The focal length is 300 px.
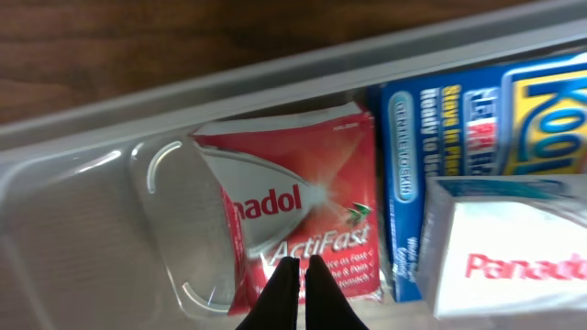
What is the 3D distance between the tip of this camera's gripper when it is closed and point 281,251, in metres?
0.02

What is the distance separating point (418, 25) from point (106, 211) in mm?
182

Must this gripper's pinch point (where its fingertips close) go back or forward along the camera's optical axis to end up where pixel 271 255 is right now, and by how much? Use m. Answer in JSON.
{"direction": "forward", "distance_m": 0.019}

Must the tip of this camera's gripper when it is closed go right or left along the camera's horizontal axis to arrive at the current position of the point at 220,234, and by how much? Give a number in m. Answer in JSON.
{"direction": "left", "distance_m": 0.039}

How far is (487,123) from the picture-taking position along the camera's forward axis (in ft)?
0.38

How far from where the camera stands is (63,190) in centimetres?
15.3

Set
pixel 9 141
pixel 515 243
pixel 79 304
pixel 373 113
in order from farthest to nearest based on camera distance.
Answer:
pixel 79 304
pixel 9 141
pixel 373 113
pixel 515 243

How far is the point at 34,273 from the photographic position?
16.3 centimetres

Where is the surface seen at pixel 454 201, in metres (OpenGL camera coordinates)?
(0.052, -0.012, -0.097)

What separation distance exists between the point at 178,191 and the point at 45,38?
92 millimetres

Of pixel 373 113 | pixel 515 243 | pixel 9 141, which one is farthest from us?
pixel 9 141

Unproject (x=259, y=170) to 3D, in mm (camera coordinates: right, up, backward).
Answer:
(-13, -2, -105)

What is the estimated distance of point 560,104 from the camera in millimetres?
114

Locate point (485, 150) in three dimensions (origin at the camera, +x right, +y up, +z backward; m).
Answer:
(0.075, 0.006, -0.117)

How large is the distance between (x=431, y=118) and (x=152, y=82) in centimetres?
12.5

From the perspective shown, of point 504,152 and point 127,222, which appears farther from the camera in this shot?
point 127,222

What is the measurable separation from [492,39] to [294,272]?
0.467 ft

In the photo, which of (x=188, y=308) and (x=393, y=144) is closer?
(x=393, y=144)

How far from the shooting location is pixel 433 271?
112 mm

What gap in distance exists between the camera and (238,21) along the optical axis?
0.14 metres

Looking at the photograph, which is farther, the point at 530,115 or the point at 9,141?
the point at 9,141

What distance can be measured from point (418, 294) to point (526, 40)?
0.13 meters

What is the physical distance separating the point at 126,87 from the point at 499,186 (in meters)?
0.17

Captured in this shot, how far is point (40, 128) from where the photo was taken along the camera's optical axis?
0.14 meters

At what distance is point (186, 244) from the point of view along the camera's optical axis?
0.16m

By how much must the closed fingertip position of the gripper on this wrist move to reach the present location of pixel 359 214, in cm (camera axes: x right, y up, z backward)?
(2.5, 1.6, -1.7)

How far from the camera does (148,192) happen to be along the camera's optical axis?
154mm
